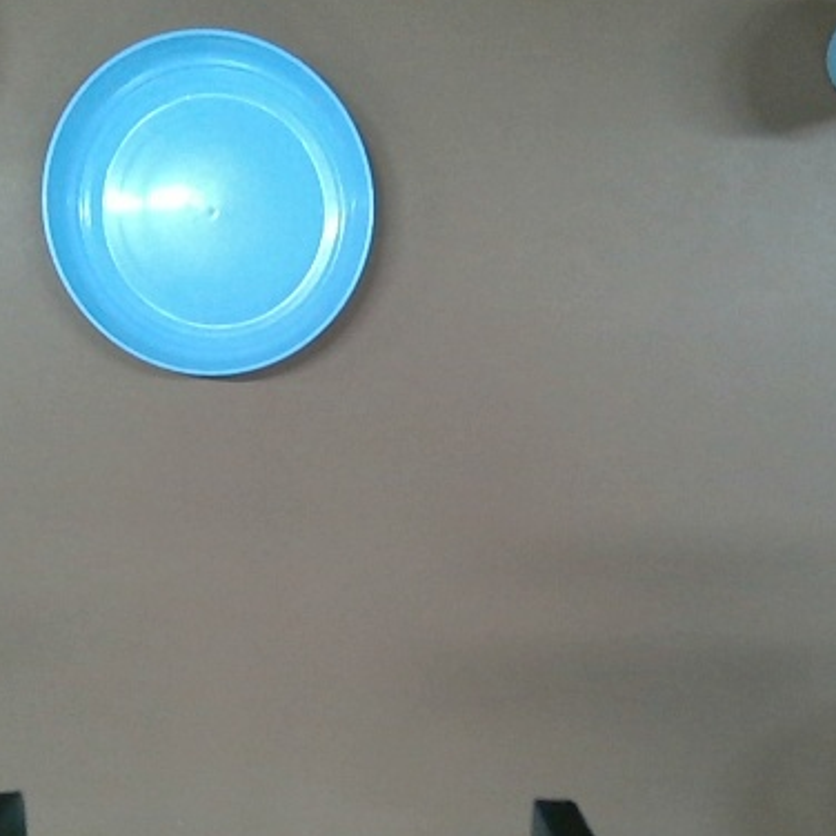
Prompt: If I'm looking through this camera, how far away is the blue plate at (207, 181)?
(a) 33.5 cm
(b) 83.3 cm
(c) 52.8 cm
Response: c

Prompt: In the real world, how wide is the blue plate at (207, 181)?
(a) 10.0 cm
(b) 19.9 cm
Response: b

